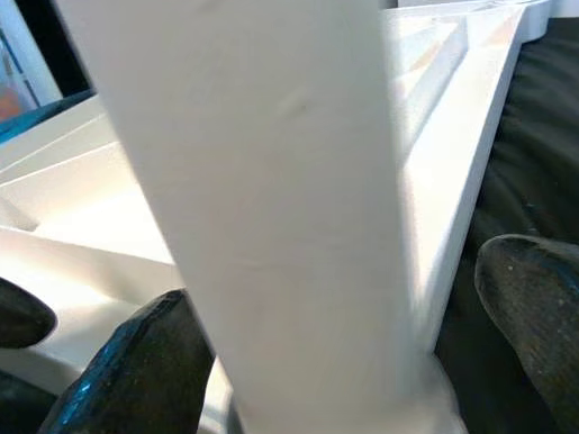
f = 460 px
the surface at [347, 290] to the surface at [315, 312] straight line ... 6mm
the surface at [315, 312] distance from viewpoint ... 66mm
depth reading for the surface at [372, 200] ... 65mm
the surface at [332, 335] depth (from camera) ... 69mm
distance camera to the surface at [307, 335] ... 68mm
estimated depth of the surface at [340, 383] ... 72mm
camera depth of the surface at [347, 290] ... 67mm
